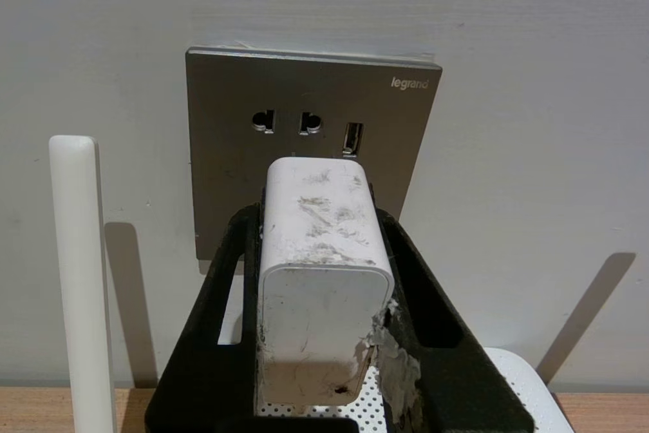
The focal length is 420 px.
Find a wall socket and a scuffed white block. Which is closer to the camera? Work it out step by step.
Wall socket: at (282, 104), depth: about 14.3 cm
Scuffed white block: at (325, 278), depth: about 9.3 cm
Depths: 9.3 < 14.3
Closer: scuffed white block
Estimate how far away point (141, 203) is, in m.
0.173
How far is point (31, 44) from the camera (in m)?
0.139
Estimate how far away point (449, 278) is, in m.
0.202
